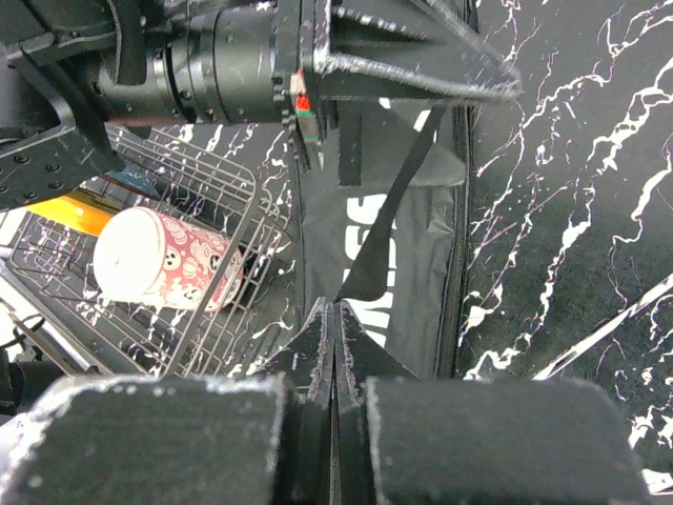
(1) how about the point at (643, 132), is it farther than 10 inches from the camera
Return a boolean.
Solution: True
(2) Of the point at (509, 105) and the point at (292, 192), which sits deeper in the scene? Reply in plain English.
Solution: Of the two, the point at (509, 105) and the point at (292, 192), the farther is the point at (292, 192).
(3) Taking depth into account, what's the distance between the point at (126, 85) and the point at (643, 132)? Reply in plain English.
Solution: A string stretched from the point at (126, 85) to the point at (643, 132) would measure 15.6 inches.
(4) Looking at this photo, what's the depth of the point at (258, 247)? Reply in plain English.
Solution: From where the picture was taken, the point at (258, 247) is about 18.7 inches away.
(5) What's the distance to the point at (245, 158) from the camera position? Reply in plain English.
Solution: The camera is separated from the point at (245, 158) by 20.1 inches.
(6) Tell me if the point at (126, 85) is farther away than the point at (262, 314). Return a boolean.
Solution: False
